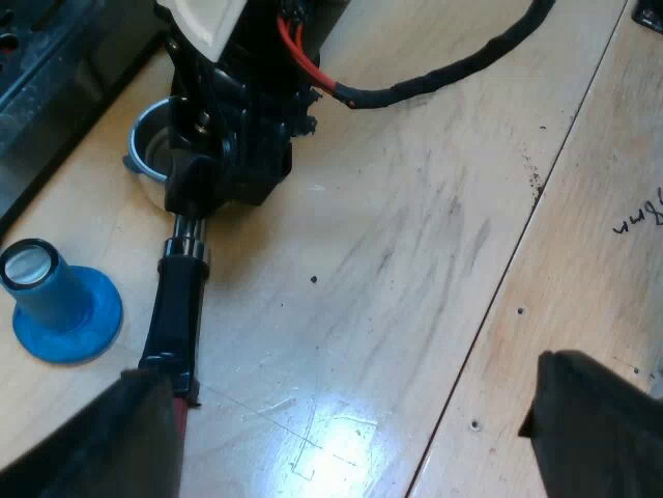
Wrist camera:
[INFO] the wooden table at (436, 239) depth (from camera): 14.4 inches.
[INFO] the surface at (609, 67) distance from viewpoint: 17.0 inches.
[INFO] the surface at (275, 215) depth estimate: 14.2 inches.
